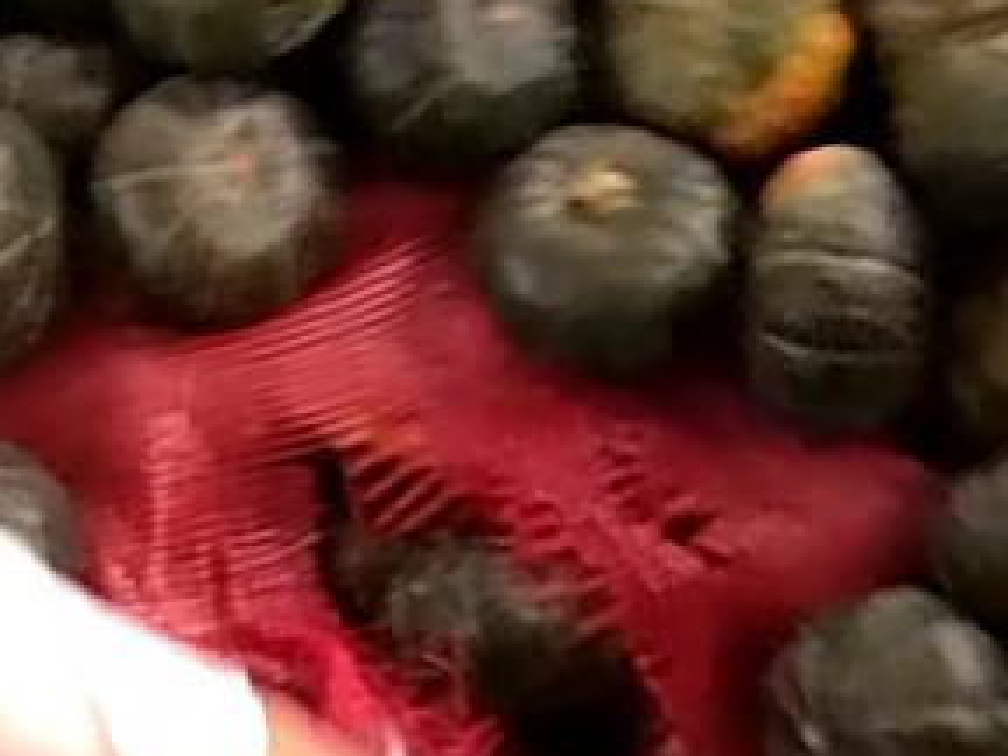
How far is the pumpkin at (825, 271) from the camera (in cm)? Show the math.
Edge pixels: (836, 144), (836, 432)
Actual size ≈ 10.1 cm
Apparent size = 432 − 144 = 288 px
Focal length ≈ 1960 px
Depth = focal length × actual size ÷ apparent size = 1960 × 10.1 ÷ 288 = 68.7 cm
